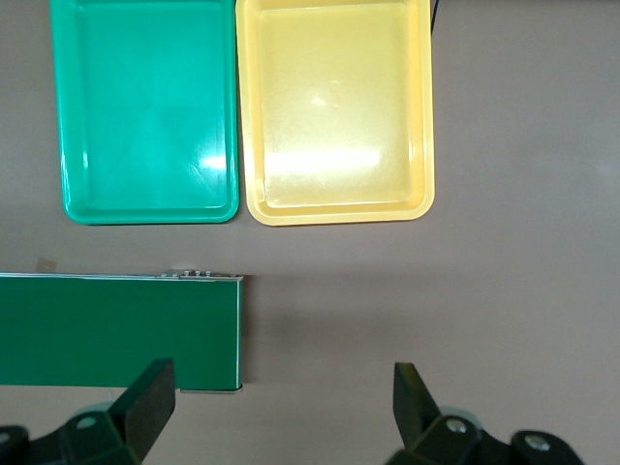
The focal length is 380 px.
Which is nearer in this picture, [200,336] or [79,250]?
[200,336]

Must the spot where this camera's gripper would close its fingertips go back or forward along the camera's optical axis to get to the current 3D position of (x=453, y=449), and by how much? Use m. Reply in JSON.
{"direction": "back", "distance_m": 0.070}

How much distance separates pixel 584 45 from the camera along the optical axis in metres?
0.537

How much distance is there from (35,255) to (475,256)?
0.661 metres

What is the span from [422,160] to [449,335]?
0.266 meters

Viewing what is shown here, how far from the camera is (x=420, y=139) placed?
0.530 metres

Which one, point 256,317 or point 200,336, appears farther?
point 256,317

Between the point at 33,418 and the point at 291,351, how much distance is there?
0.414m

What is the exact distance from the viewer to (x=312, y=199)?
0.554 meters

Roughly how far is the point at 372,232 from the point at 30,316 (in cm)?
48.3

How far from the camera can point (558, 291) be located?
562 mm

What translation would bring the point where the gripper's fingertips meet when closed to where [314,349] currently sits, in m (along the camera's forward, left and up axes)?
(0.404, -0.014, -0.115)

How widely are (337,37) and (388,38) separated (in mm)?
74

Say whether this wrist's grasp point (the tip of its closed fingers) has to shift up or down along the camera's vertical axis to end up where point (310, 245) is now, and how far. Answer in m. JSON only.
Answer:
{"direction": "up", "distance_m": 0.043}

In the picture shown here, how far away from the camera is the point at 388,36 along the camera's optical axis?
537 mm

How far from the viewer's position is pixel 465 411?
0.574 m

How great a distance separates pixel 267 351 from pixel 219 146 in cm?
31.4

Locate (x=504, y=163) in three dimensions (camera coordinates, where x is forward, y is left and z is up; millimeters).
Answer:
(549, -282, 104)

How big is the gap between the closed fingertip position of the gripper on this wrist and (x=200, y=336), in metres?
0.372

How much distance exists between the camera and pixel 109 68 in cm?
54.1

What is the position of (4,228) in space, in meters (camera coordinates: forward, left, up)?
(0.557, 0.462, 0.009)

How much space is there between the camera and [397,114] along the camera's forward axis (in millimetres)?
544

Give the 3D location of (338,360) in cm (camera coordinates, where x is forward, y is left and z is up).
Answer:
(56.9, -4.0, -19.3)

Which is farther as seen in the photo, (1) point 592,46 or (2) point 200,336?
(1) point 592,46

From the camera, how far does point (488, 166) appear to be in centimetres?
54.9
